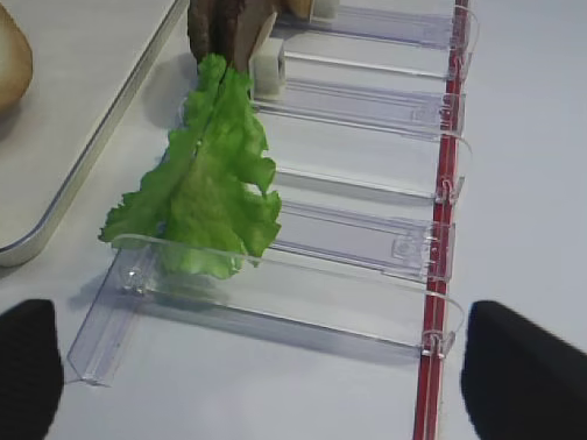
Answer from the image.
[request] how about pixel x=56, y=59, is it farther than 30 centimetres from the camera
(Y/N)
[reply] Y.
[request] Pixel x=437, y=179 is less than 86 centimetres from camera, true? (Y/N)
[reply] Y.
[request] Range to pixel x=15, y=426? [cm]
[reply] 9.9 centimetres.
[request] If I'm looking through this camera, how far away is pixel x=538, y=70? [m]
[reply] 0.406 metres.
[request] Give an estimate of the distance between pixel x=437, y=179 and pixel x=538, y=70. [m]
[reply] 0.130 metres.
